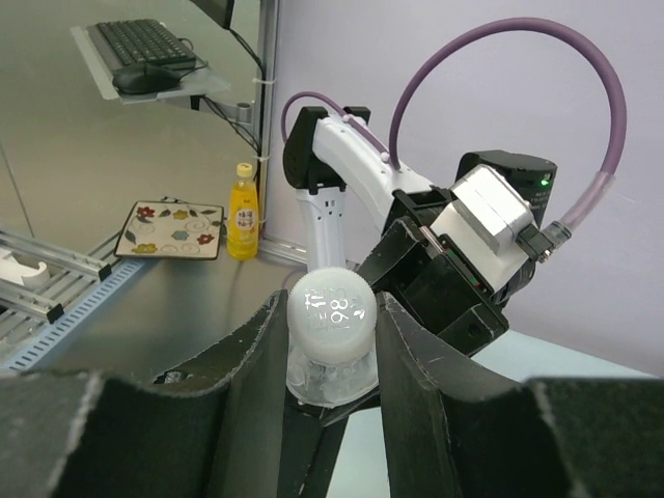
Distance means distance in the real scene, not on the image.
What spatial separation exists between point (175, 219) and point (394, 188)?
72.2 centimetres

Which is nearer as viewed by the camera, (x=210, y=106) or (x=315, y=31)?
(x=315, y=31)

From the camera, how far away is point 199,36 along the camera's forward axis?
0.769 metres

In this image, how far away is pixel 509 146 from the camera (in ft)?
2.400

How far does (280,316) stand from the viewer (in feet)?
0.380

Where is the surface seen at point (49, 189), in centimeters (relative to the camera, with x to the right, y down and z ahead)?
(-75.3, -16.3, 105.0)

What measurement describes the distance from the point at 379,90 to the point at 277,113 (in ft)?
0.684

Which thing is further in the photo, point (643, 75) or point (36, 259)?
point (36, 259)

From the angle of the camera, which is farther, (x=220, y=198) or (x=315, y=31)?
(x=220, y=198)

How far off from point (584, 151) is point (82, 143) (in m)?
1.308

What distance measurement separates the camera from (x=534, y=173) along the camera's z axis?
0.275 meters

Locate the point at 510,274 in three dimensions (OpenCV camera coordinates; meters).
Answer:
(0.105, 0.014, 0.244)

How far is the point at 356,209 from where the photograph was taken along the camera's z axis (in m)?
0.879

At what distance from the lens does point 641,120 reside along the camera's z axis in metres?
0.653

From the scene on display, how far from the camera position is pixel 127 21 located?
2.937ft

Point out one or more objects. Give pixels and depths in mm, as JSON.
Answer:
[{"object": "yellow drink bottle", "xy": [243, 224], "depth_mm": 852}, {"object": "keyboard", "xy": [145, 42], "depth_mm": 783}, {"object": "floral tray", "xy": [171, 229], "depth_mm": 937}, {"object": "shelf", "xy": [197, 87], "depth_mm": 671}, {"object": "white cap", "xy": [332, 301], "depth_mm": 136}]

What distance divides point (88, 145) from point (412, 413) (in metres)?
1.393

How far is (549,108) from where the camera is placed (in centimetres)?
68.0
